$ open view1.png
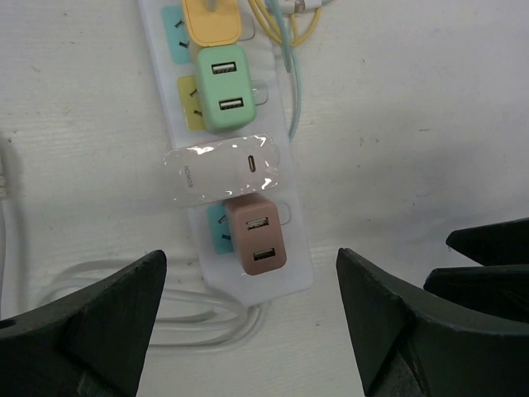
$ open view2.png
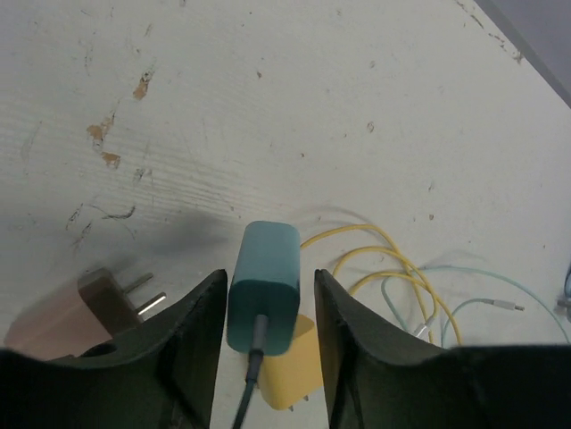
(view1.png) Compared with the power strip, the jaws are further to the left in the image.
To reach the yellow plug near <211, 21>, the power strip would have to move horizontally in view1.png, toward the left.
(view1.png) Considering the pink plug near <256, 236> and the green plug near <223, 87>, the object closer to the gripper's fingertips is the pink plug.
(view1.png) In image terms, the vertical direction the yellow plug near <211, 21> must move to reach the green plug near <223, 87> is down.
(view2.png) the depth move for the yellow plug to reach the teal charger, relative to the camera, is closer
